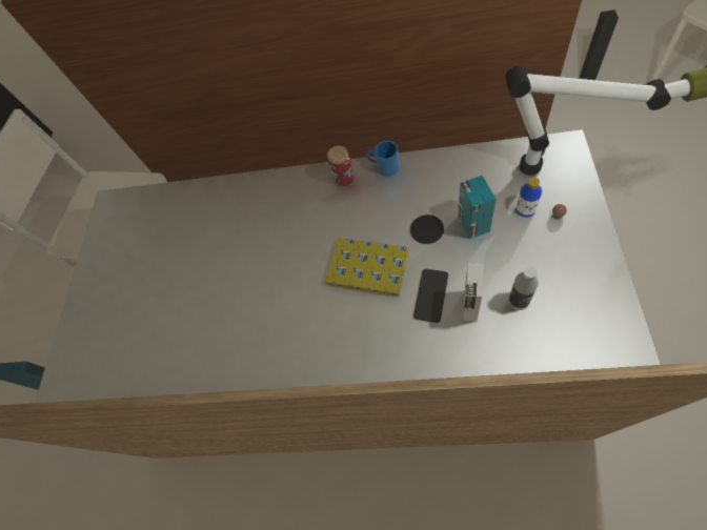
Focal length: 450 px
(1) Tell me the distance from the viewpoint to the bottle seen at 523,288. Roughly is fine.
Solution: 113 centimeters
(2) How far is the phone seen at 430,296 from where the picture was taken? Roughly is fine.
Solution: 130 centimeters
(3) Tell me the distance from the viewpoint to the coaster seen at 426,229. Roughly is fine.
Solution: 140 centimeters
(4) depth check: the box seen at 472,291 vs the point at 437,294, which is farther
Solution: the point at 437,294
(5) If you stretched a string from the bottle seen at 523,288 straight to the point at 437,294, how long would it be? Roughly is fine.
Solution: 25 centimeters
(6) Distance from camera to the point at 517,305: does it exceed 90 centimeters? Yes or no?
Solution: yes
